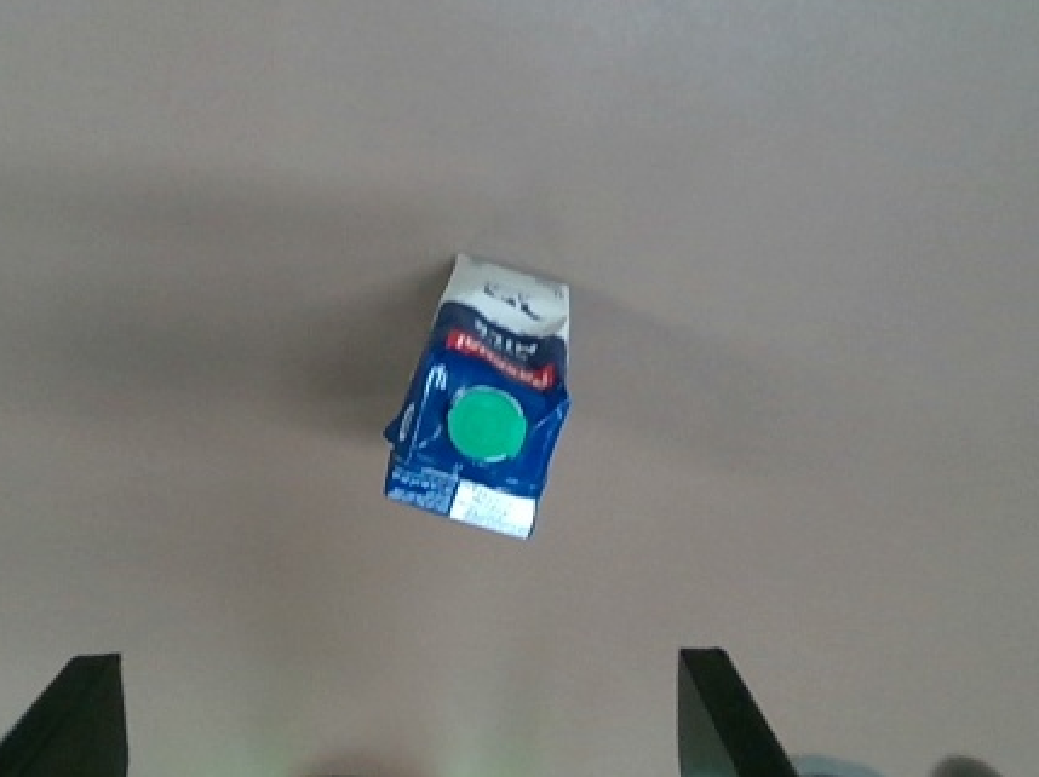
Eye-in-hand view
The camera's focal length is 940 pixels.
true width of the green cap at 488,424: 0.035 metres
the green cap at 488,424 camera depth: 0.415 metres
